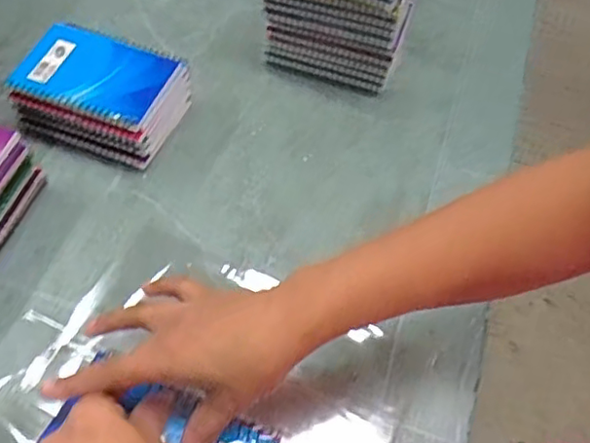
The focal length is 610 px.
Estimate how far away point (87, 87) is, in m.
0.53
